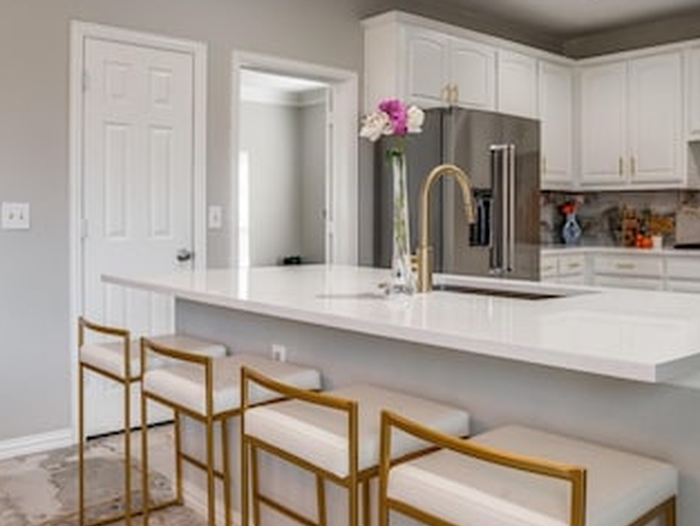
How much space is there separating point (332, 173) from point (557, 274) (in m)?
1.92

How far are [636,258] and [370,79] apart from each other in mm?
2368

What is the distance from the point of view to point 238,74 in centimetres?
419

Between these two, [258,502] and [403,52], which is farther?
[403,52]

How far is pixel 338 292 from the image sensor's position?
90.1 inches

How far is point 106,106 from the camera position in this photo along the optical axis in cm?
371

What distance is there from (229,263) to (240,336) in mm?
1587

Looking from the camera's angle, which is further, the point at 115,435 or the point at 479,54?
the point at 479,54

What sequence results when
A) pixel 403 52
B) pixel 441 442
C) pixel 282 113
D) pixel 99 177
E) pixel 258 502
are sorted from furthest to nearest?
pixel 282 113, pixel 403 52, pixel 99 177, pixel 258 502, pixel 441 442

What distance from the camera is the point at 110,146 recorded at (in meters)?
3.74

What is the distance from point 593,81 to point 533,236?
162cm

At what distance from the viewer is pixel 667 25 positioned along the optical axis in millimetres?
5538

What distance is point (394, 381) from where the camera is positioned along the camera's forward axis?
80.6 inches

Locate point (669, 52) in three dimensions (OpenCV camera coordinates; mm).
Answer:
(2400, -1576, 5165)

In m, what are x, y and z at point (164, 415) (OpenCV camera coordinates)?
(-0.97, 0.79, 3.85)

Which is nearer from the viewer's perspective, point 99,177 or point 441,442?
point 441,442

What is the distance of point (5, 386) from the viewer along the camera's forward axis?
11.5 feet

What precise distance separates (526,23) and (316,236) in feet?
11.2

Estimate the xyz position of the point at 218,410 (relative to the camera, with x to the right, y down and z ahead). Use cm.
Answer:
(-37, 41, 207)

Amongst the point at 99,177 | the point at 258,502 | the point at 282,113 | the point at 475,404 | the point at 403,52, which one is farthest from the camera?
the point at 282,113

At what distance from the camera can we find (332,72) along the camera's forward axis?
4.56 m

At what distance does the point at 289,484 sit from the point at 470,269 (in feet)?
7.96

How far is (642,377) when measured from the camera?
1132 mm
